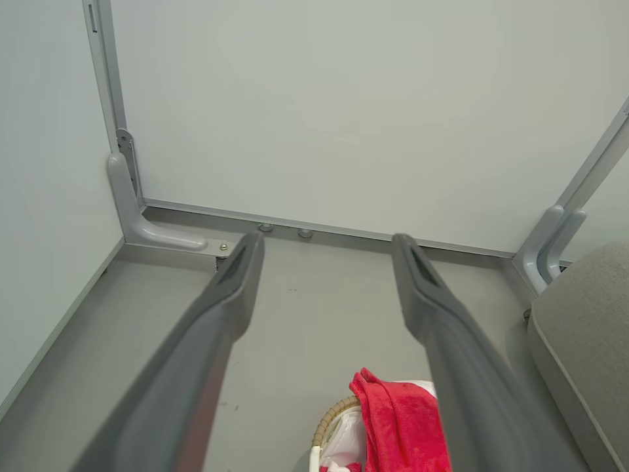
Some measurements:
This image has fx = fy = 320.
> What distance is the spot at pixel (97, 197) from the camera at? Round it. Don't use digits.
forty-nine centimetres
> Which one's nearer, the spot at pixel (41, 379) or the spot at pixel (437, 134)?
the spot at pixel (41, 379)
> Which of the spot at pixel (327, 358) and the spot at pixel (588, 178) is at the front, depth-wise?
the spot at pixel (327, 358)
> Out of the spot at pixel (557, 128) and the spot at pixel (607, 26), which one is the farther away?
the spot at pixel (557, 128)
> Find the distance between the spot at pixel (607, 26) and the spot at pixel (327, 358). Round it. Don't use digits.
seventy-four centimetres
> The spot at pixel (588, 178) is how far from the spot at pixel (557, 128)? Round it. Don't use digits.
seventeen centimetres
